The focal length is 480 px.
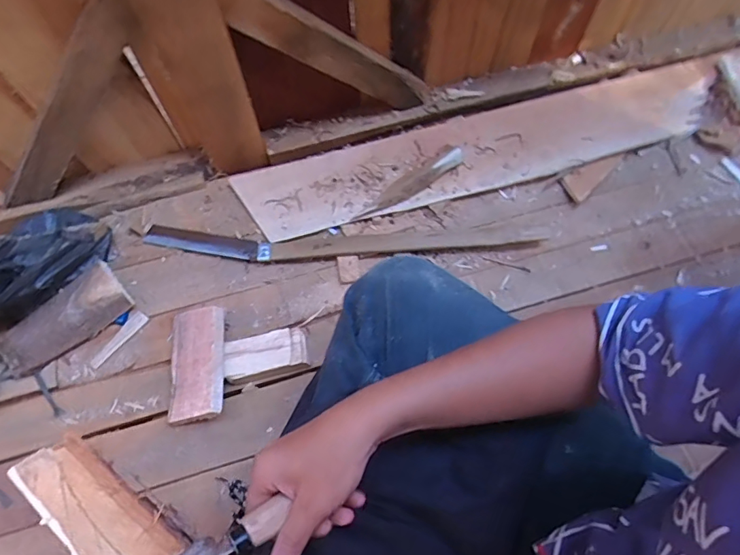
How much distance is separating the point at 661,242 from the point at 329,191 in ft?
1.686

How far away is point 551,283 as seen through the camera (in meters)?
0.698

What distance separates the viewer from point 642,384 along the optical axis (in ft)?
1.062

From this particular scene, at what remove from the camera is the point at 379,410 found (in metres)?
0.349

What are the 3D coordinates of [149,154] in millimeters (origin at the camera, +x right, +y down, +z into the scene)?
(-350, -195, 757)

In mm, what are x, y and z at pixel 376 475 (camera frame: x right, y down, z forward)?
(5, 161, 389)

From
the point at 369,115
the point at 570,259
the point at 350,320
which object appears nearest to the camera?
the point at 350,320

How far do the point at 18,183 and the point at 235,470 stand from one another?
0.518 metres

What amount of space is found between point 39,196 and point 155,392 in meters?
0.355

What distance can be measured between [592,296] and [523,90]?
1.206 ft

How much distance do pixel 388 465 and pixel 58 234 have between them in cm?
61.7

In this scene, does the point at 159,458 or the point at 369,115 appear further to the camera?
the point at 369,115

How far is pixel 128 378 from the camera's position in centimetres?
65.9

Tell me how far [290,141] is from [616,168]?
0.529 meters

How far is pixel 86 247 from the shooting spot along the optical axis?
0.697 metres

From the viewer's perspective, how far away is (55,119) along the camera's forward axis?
622mm

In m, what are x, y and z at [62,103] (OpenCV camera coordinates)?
(-0.388, -0.220, 0.603)

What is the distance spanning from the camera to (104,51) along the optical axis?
1.867 feet

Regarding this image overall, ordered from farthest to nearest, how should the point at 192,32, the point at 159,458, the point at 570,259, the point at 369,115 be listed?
the point at 369,115
the point at 570,259
the point at 159,458
the point at 192,32

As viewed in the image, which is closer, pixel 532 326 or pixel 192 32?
pixel 532 326

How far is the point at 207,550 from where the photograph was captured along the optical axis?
333 mm

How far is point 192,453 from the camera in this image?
2.035 ft
